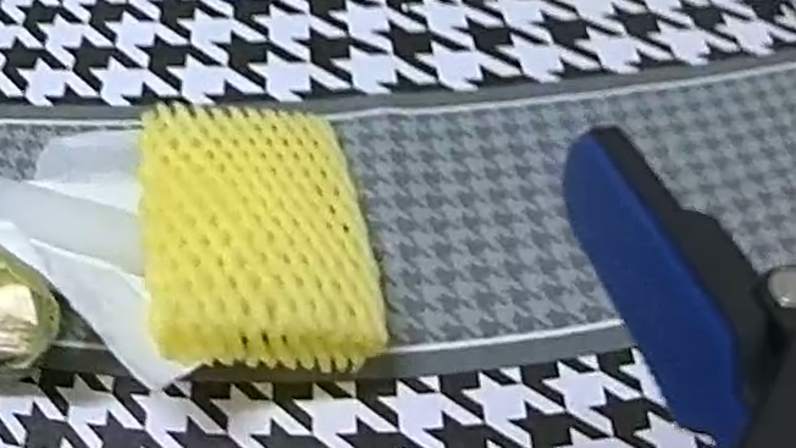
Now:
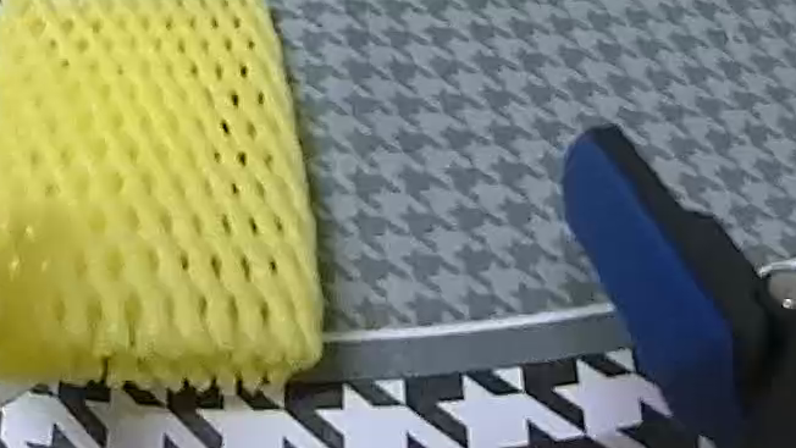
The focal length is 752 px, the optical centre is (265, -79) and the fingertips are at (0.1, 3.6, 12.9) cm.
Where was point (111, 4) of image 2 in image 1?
[226, 129]
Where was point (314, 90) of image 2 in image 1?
[369, 192]
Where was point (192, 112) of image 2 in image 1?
[291, 199]
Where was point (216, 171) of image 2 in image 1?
[311, 234]
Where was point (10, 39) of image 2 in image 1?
[154, 152]
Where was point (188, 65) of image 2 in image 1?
[286, 169]
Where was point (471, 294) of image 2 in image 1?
[482, 321]
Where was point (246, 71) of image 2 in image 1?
[325, 174]
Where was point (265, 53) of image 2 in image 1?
[337, 163]
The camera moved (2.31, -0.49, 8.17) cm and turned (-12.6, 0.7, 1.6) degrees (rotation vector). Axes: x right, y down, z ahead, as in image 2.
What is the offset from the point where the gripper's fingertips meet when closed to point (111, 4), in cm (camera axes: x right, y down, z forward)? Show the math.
Match in image 1: (226, 129)
Lens distortion: small
Without the rotation = (226, 129) rotated by (12.6, -0.7, -1.6) degrees = (222, -40)
Parallax in x = 222 - 111 = 111 px
Pixels from centre = 222 - 265 = -43 px
Depth = (focal length · move right - pixels from centre · move ahead) / parallax = (752 · 2.31 - (-43) · 8.17) / 111 = (1737.12 - (-351.31)) / 111 = 2088.43 / 111 = 18.8 cm
Right of the camera = (x - centre x) · depth / focal length = (111 - 265) · 18.8 / 752 = -3.9 cm
Down from the camera = (y - centre y) · depth / focal length = (4 - (-79)) · 18.8 / 752 = 2.1 cm
Offset = (right, down, depth) - fingertips = (-3.9, 2.1, 18.8) - (0.1, 3.6, 12.9) = (-4.0, -1.5, 5.9) cm
Would the fingertips close on that exact spot? no
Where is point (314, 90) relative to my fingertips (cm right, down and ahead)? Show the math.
Match in image 1: (369, 192)
Lens distortion: too large to triangulate
Estimated depth ≈ 18.5 cm
Right of the camera = (x - centre x) · depth / focal length = (314 - 265) · 18.5 / 752 = 1.2 cm
Down from the camera = (y - centre y) · depth / focal length = (90 - (-79)) · 18.5 / 752 = 4.2 cm
Offset = (right, down, depth) - fingertips = (1.2, 4.2, 18.5) - (0.1, 3.6, 12.9) = (1.1, 0.6, 5.6) cm
Would the fingertips close on that exact spot? no
